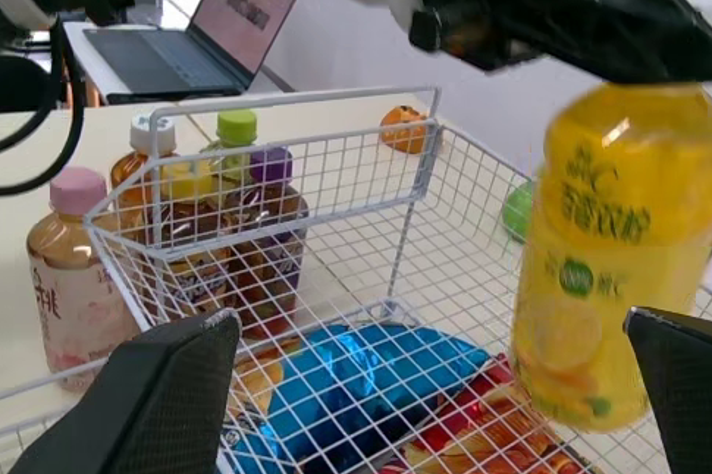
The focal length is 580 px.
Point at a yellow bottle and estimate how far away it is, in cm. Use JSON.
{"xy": [646, 160], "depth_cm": 16.8}
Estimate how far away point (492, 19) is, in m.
0.184
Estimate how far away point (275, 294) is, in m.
0.455
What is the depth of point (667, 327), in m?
0.091
